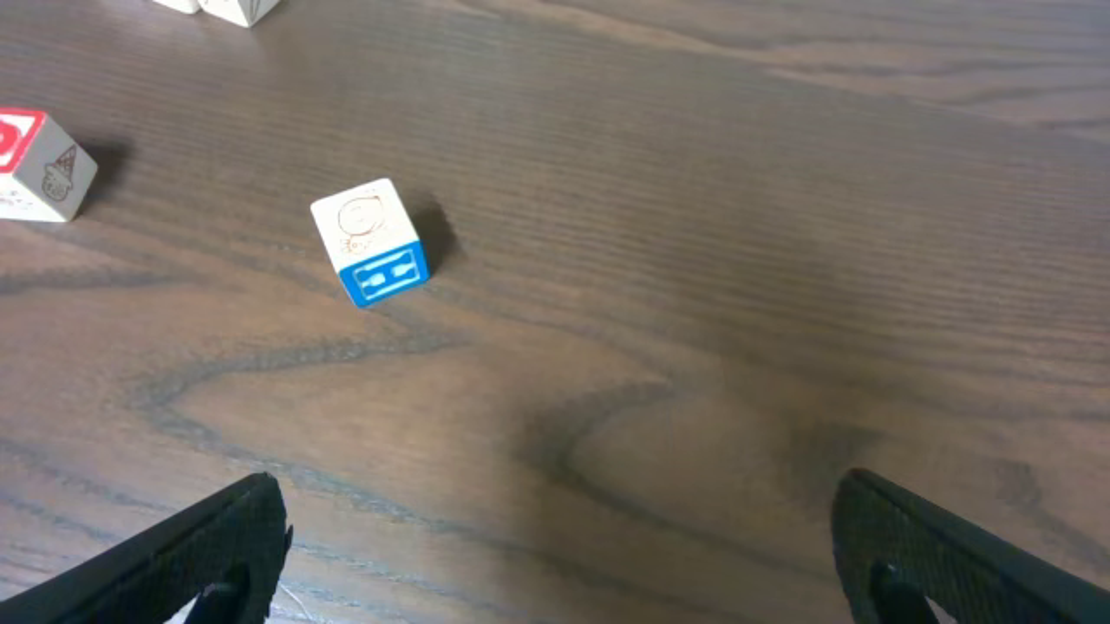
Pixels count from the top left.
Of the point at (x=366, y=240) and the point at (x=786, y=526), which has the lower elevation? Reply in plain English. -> It's the point at (x=786, y=526).
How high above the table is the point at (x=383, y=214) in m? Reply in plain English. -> It's 0.030 m up.
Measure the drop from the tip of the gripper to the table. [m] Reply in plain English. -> I'd estimate 0.098 m.
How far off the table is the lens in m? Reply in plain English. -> The camera is at 0.198 m.
